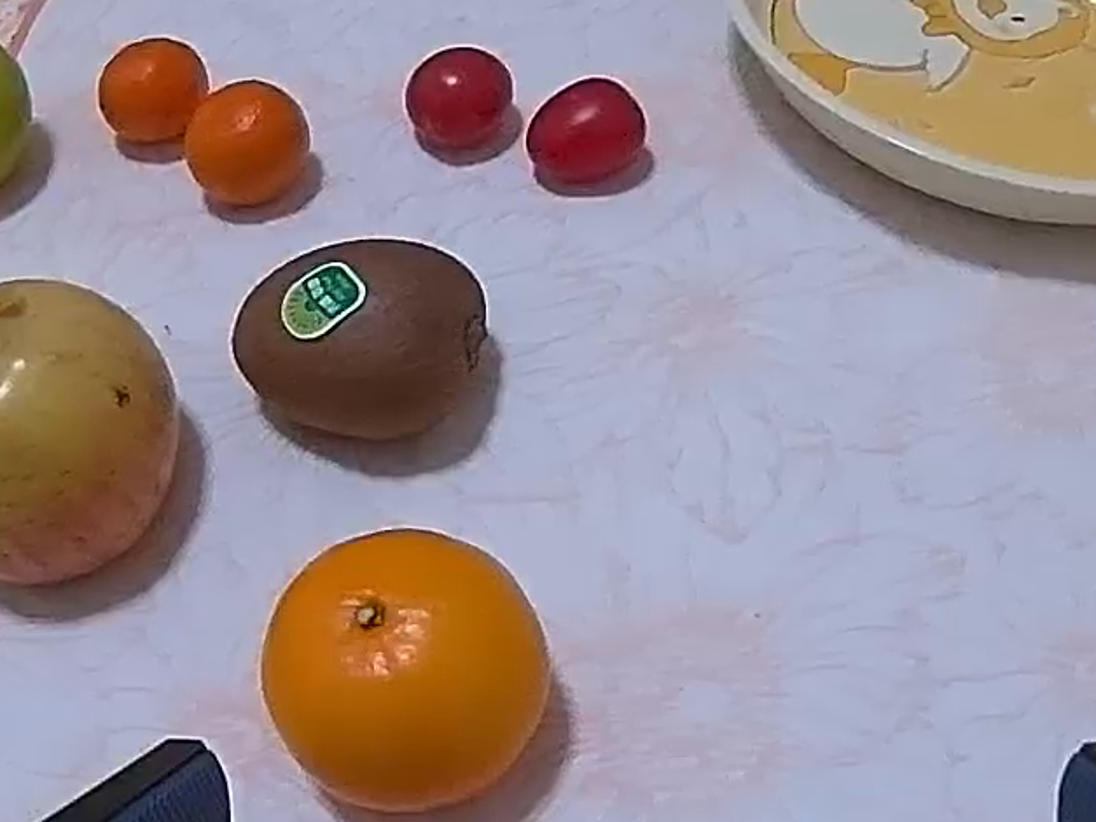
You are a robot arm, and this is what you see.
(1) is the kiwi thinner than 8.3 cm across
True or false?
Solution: True
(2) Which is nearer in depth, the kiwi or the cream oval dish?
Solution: kiwi
